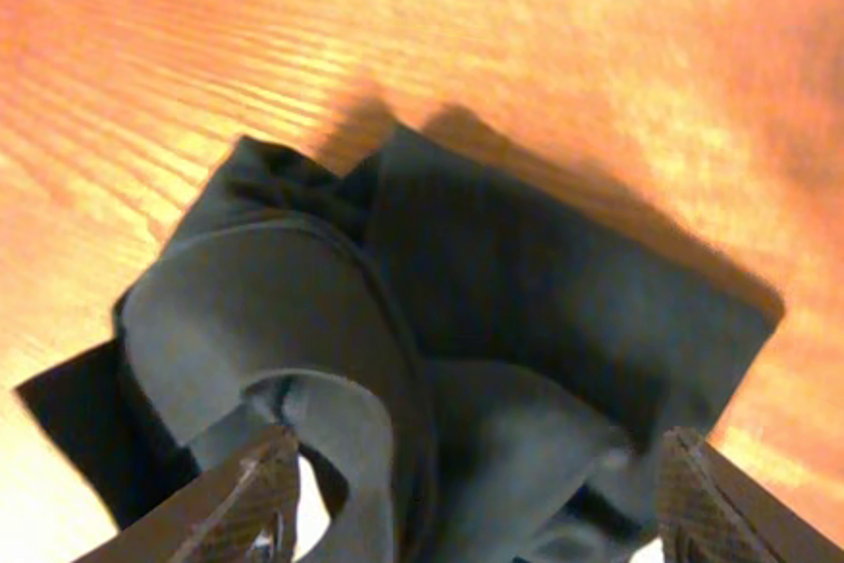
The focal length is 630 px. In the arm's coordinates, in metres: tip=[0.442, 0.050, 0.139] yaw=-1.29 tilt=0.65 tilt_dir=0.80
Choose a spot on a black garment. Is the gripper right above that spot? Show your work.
Black garment: at (582, 348)
Spot straight below the gripper: (612, 391)
Error right in the image ≈ -0.010 m
Error up in the image ≈ 0.014 m
Image right, in the arm's axes = (cos(yaw), sin(yaw)) = (cos(-1.29), sin(-1.29)) = (0.277, -0.961)
Image up, in the arm's axes = (-sin(yaw), cos(yaw)) = (0.961, 0.277)
Move = error right × image right + error up × image up = -0.010 × (0.277, -0.961) + 0.014 × (0.961, 0.277) = (0.011, 0.013) m
Target = tip + move = (0.442, 0.050) + (0.011, 0.013) = (0.453, 0.063) m
Distance to move = √(0.011² + 0.013²) = 0.017 m
Lined up (within 0.02 m)? 0.017 < 0.02, so yes
